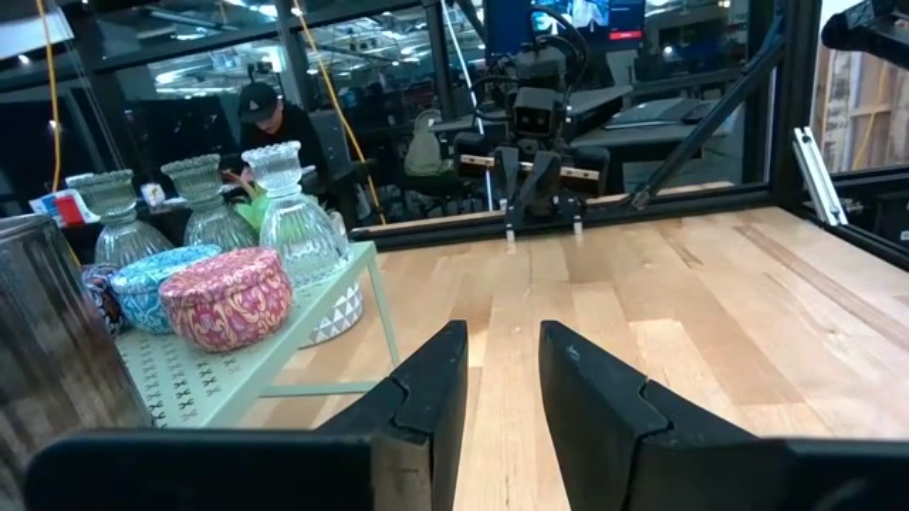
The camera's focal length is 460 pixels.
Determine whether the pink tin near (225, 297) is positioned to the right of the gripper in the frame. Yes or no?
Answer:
No
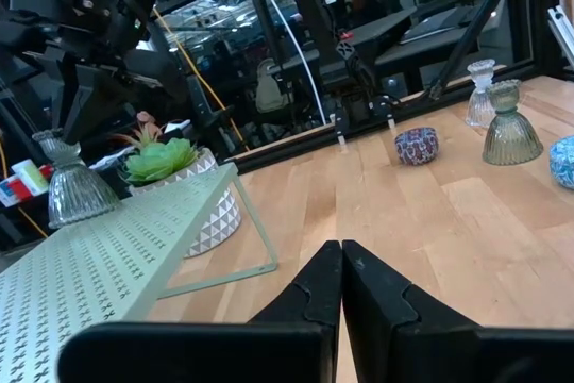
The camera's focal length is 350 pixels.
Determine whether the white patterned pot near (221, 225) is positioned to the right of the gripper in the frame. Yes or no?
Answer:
No
